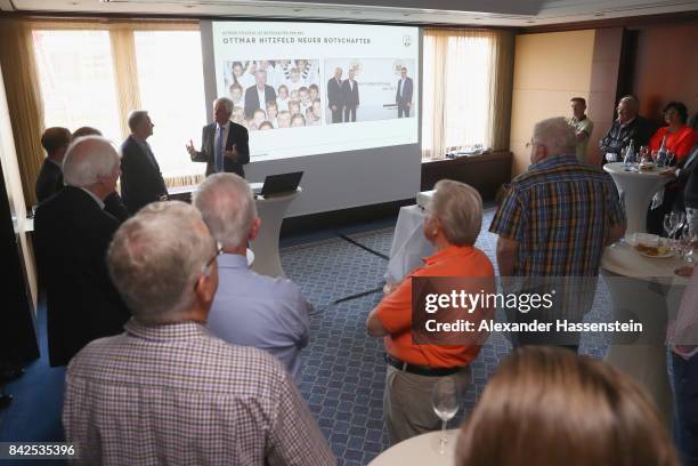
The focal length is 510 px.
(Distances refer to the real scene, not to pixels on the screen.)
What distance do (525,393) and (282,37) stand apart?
5354mm

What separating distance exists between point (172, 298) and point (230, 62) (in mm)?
4613

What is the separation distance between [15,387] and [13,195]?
137 centimetres

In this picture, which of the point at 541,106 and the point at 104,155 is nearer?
the point at 104,155

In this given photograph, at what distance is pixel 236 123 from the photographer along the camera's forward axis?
480 cm

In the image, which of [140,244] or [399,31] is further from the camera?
[399,31]

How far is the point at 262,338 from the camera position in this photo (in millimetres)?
1523

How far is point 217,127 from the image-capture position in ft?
15.4

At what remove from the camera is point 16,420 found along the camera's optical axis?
282 cm

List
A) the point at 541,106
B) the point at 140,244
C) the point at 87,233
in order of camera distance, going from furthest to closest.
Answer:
the point at 541,106, the point at 87,233, the point at 140,244

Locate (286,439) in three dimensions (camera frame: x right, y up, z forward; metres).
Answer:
(-0.14, -0.45, 1.11)

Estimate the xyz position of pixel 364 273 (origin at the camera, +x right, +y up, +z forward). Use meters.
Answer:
(0.15, -0.39, 4.93)

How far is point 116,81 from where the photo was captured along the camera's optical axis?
4.96 m

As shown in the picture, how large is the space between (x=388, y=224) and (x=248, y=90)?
2.44 m

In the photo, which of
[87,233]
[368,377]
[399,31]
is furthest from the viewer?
[399,31]

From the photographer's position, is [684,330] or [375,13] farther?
[375,13]

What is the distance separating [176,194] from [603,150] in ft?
16.0

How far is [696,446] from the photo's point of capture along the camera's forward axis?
5.96 feet

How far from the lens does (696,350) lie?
1693 millimetres

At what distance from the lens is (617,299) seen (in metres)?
2.85

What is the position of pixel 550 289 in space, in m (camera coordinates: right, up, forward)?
(0.98, -0.28, 2.47)

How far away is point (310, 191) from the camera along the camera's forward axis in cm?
601

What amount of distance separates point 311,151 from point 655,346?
4069mm
